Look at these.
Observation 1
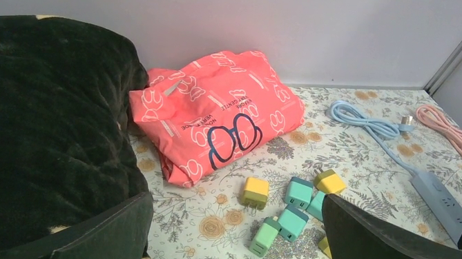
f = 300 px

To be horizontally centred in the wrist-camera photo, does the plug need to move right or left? Left.
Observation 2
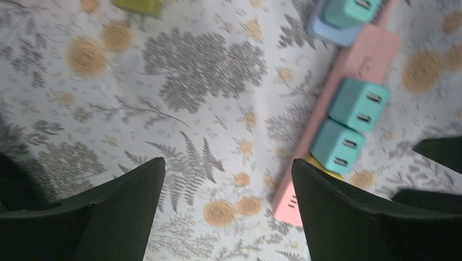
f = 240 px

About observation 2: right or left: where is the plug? Right.
